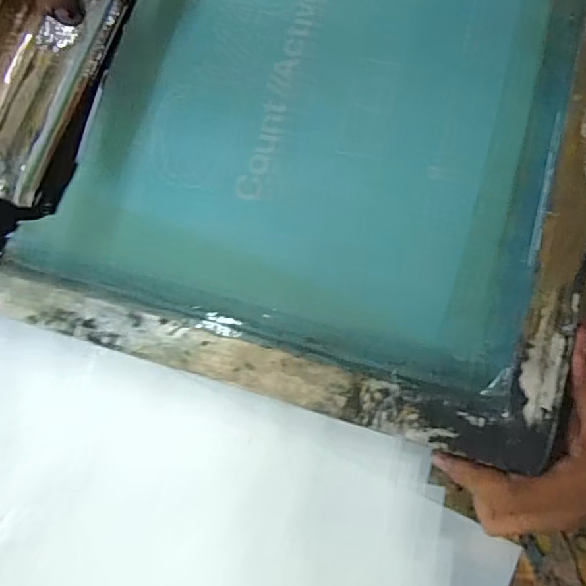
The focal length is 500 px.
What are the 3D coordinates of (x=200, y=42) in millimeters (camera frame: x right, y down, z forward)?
(-75, -205, 401)

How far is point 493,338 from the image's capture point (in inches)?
12.78

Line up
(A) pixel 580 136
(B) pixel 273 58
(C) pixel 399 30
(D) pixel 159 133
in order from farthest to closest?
(D) pixel 159 133 → (B) pixel 273 58 → (C) pixel 399 30 → (A) pixel 580 136

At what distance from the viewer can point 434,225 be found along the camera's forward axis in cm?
33.6

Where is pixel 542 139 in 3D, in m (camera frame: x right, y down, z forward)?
(0.170, -0.104, 0.305)

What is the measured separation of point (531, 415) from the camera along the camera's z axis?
11.43 inches

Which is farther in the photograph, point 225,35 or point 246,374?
point 225,35

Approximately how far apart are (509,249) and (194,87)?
0.910 feet

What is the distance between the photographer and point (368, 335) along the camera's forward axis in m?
0.356

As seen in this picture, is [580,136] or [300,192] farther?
[300,192]

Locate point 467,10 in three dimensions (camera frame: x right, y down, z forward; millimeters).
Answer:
(127, -210, 323)

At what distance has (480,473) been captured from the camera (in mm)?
299

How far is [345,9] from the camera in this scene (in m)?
0.358

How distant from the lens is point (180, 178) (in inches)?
16.26

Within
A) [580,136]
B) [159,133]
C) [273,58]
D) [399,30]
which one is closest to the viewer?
[580,136]

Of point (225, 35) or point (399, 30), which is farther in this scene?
point (225, 35)

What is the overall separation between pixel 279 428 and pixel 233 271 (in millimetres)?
129

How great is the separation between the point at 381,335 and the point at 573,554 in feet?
0.690

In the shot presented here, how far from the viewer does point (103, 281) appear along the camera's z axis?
0.430 m

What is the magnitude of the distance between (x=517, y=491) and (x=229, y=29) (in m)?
0.381

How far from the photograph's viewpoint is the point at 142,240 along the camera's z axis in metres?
0.424

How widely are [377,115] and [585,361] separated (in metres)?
0.217

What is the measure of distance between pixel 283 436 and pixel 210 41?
0.316 metres
